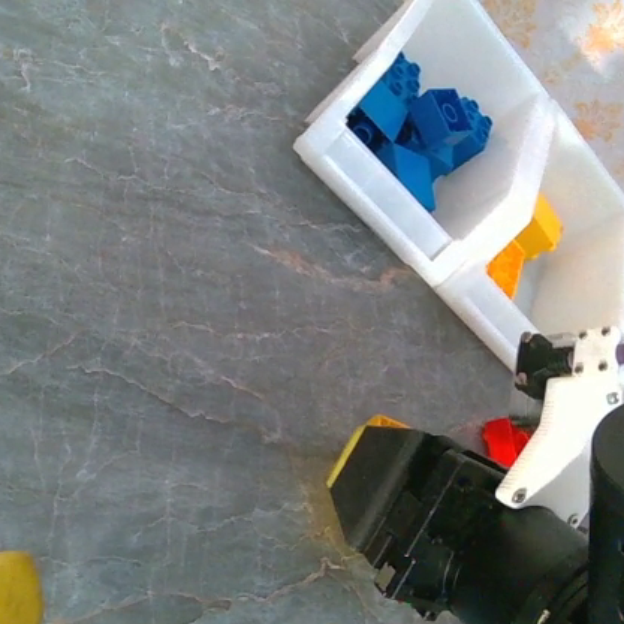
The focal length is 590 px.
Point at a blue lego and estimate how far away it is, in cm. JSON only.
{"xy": [410, 168], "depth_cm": 36.7}
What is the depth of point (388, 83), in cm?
40.2
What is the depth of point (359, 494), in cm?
25.2
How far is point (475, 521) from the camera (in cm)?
22.4
